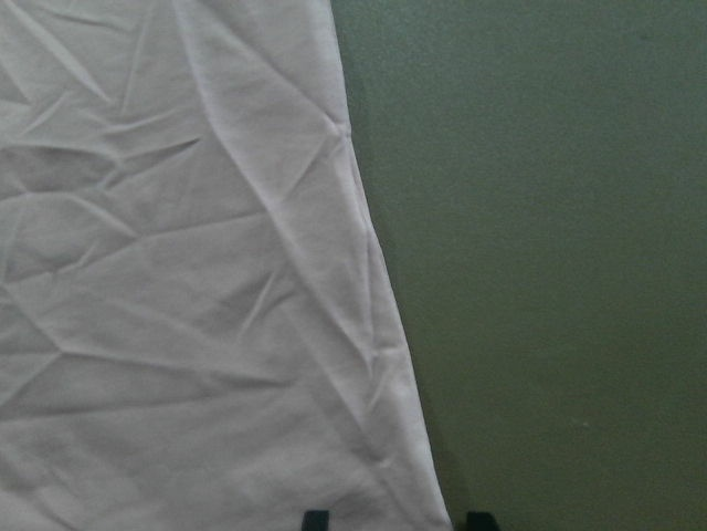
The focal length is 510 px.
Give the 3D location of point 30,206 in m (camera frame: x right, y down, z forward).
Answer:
(-0.102, -0.018, 0.161)

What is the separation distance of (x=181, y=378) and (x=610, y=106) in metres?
0.162

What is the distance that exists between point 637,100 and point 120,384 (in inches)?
7.39

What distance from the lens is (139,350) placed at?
0.157 m

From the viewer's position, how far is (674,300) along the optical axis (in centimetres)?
16.1

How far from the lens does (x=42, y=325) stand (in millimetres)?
158

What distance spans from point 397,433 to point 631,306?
0.083 meters

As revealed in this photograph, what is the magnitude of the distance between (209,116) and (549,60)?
11.2 centimetres

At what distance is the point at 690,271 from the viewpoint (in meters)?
0.162

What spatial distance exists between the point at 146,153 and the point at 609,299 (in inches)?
6.05

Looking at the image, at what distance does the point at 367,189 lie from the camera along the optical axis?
6.41 inches

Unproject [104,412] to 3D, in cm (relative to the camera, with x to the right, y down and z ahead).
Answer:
(-7.6, 4.5, 15.6)

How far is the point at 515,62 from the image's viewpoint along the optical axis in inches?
6.58

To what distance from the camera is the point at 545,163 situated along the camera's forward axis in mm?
164

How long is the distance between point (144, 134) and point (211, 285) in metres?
0.054

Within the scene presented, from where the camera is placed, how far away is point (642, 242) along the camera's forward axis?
0.533ft

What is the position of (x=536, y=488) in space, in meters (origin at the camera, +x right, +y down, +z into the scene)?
(0.055, 0.068, 0.155)

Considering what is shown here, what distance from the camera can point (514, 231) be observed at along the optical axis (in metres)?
0.162
